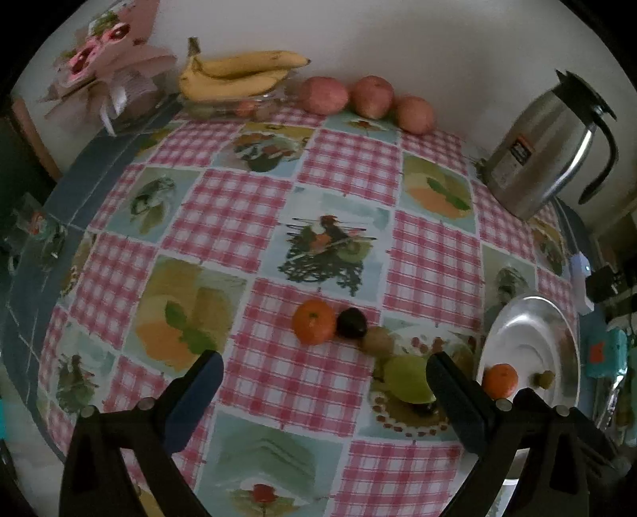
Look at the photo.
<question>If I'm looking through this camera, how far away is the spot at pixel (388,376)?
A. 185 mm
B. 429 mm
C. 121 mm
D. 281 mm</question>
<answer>A.</answer>
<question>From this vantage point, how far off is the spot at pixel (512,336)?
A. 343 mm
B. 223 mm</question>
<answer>B.</answer>
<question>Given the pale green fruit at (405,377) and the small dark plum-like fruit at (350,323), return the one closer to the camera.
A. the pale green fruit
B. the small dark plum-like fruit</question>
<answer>A.</answer>
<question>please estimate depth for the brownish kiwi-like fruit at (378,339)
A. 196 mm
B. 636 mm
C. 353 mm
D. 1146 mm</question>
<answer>A.</answer>
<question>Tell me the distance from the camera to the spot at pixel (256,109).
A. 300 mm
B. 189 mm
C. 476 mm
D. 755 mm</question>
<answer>A.</answer>
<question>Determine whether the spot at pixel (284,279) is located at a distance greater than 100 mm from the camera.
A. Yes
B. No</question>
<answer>A.</answer>
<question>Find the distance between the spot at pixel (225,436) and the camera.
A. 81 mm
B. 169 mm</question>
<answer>B.</answer>
